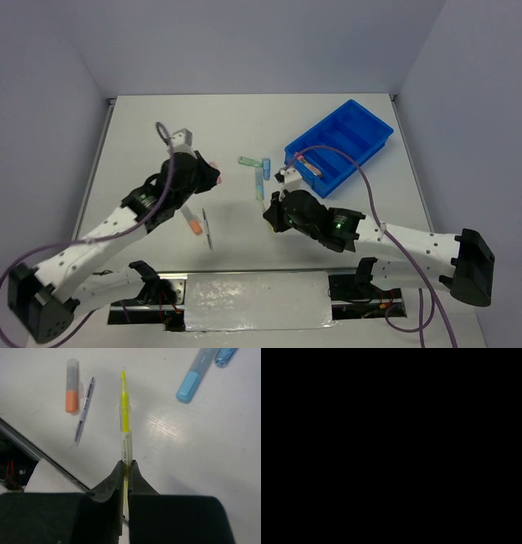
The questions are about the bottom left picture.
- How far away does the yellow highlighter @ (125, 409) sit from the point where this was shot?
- Depth: 5.0in.
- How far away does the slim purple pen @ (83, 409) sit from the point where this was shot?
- Depth: 12.9in.
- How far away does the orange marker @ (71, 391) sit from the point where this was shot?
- Depth: 13.1in.
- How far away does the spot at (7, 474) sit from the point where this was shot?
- Depth: 14.9in.
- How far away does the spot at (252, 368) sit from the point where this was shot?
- Depth: 9.3in.
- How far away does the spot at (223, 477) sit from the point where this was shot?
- Depth: 9.4in.
